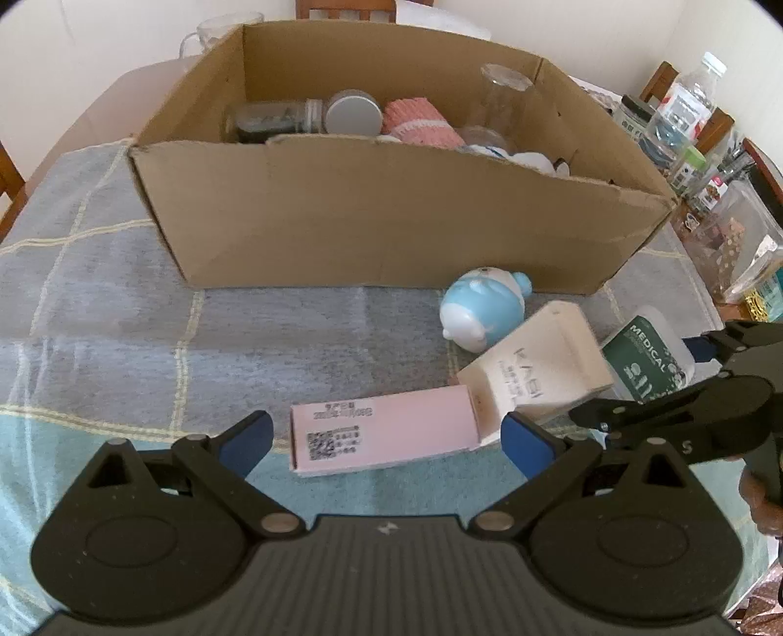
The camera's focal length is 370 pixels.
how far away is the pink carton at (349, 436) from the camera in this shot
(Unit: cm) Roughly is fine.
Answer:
Close to 14 cm.
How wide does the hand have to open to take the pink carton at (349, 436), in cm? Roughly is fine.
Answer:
Somewhere near 3 cm.
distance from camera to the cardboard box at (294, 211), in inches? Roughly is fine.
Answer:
Close to 6 in.
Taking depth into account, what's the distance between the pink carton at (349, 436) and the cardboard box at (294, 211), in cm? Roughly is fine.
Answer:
I'd say 10 cm.
